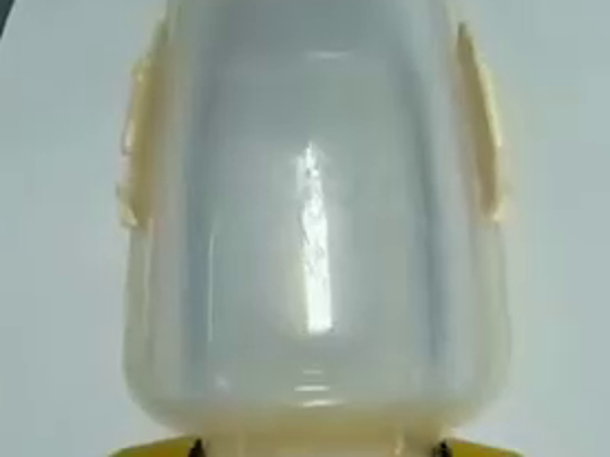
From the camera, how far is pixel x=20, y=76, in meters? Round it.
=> Pixel x=20, y=76 sits about 0.23 m away.
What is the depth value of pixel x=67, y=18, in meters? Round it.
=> It's roughly 0.24 m from the lens.
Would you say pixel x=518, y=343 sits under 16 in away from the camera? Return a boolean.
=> True
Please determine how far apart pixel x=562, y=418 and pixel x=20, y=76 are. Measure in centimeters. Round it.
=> Just about 34 cm.
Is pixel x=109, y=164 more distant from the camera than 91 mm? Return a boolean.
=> True
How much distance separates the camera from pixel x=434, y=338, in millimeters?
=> Roughly 164 mm.
